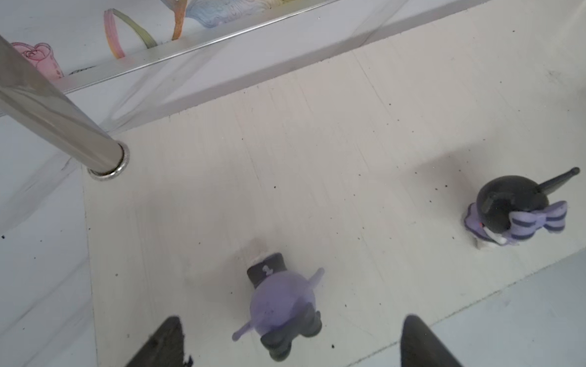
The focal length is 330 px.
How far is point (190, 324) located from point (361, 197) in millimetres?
132

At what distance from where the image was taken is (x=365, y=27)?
14.80 inches

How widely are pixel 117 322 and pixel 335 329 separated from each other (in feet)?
0.43

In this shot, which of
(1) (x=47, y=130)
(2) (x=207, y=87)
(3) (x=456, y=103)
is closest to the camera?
(1) (x=47, y=130)

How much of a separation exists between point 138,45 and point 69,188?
18.5 cm

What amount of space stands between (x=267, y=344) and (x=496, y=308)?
0.642 ft

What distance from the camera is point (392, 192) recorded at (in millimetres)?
234

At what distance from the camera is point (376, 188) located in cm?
23.6

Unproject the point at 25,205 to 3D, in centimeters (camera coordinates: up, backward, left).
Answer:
(-1.8, -31.4, 25.0)

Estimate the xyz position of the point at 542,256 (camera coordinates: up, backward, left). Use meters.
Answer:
(-0.042, -0.215, -0.156)

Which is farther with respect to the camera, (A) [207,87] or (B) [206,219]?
(A) [207,87]

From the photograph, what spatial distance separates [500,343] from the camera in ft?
0.85

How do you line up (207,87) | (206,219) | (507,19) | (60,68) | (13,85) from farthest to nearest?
(60,68) > (207,87) > (507,19) > (206,219) > (13,85)

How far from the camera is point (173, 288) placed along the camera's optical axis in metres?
0.22

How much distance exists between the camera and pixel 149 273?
0.730 ft

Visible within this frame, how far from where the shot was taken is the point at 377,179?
0.24 meters

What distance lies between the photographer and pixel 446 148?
244 mm

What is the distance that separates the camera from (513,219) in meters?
0.17

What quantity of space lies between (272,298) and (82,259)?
20.7cm

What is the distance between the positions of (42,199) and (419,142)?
1.111ft

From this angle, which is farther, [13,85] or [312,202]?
[312,202]

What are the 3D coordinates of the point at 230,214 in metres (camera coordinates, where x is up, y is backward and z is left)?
(-0.019, -0.234, 0.044)

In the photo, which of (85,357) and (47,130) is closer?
(47,130)
